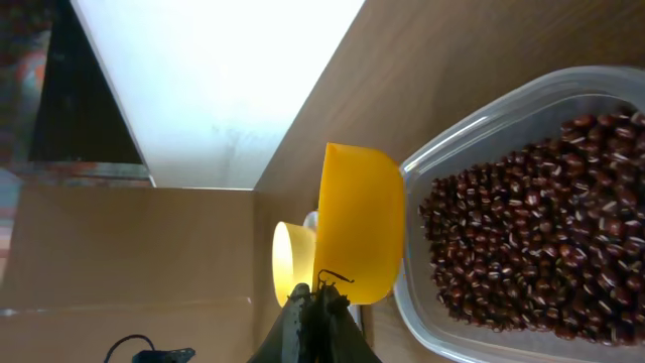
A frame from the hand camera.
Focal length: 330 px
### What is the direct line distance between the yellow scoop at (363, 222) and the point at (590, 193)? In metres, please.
0.104

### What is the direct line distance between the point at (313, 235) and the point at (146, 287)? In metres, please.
0.906

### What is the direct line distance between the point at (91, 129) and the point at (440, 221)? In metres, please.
1.343

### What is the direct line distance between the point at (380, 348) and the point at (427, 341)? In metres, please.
0.207

